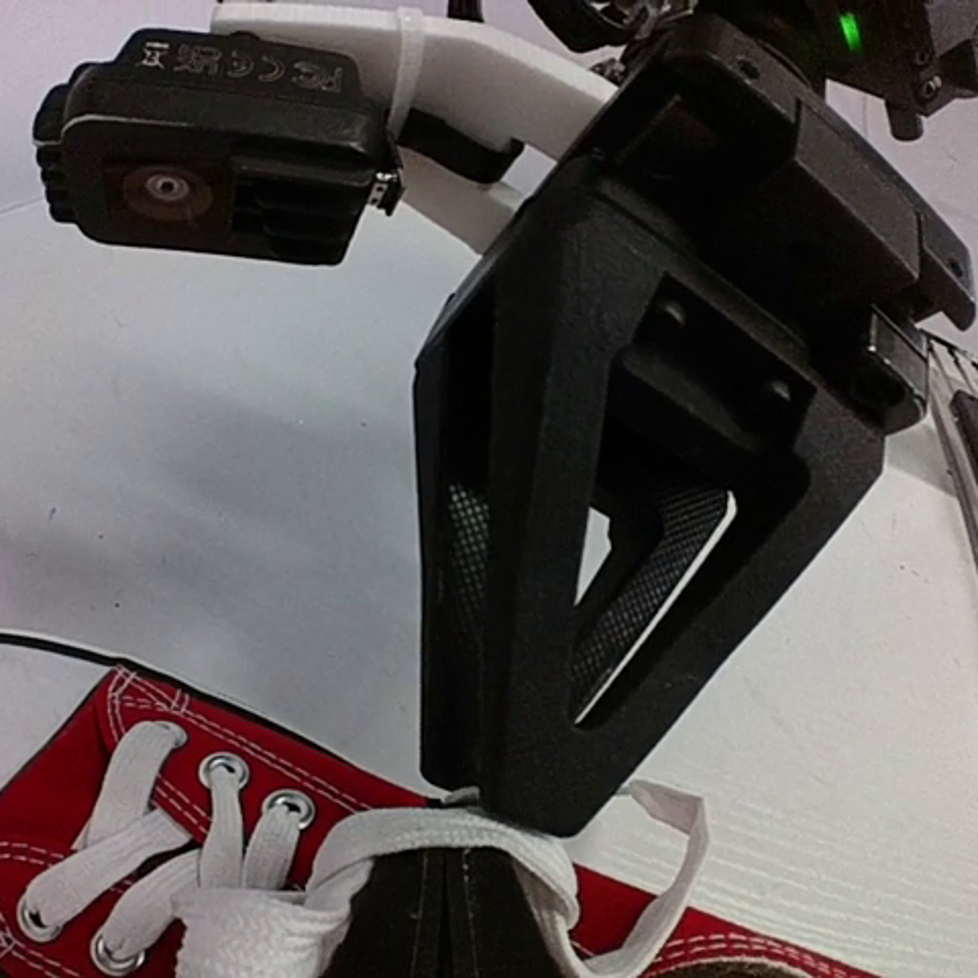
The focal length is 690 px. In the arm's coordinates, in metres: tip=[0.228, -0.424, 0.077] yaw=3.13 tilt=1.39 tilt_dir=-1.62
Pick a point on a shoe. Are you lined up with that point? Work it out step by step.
Shoe: at (68, 799)
Going straight down, the gripper lands at: (453, 827)
Gap right in the picture ≈ -0.070 m
Gap up in the picture ≈ 0.007 m
Picture right, in the arm's axes = (cos(yaw), sin(yaw)) = (cos(3.13), sin(3.13)) = (-1.000, 0.012)
Picture up, in the arm's axes = (-sin(yaw), cos(yaw)) = (-0.012, -1.000)
Move = gap right · picture right + gap up · picture up = -0.070 · (-1.000, 0.012) + 0.007 · (-0.012, -1.000) = (0.070, -0.008) m
Goal = tip + move = (0.228, -0.424) + (0.070, -0.008) = (0.298, -0.432) m
Length of the move = √(0.070² + (-0.008)²) = 0.070 m
Lined up (within 0.02 m)? 0.070 ≥ 0.02, so no
